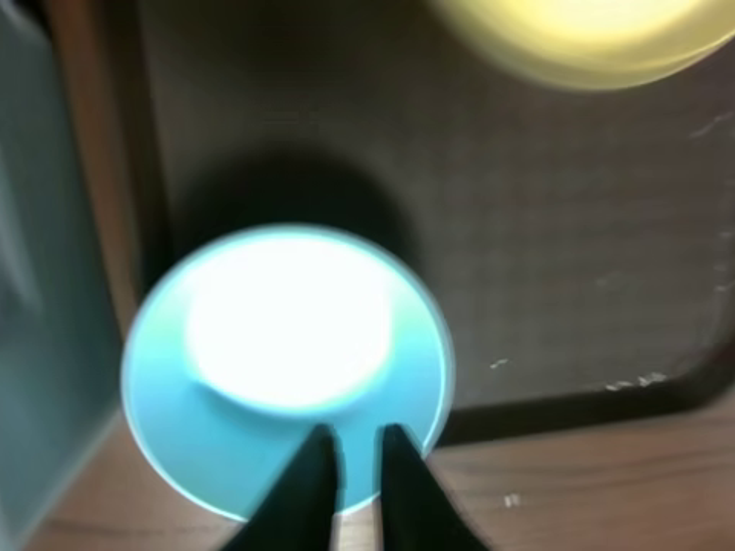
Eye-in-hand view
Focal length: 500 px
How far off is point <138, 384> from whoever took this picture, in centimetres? Estimated at 17.7cm.
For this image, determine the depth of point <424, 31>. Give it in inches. That's 8.0in.
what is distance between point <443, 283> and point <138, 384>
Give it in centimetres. My estimate is 13.5cm.
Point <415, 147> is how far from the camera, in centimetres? Roughly 21.5cm.
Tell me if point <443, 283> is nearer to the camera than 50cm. yes
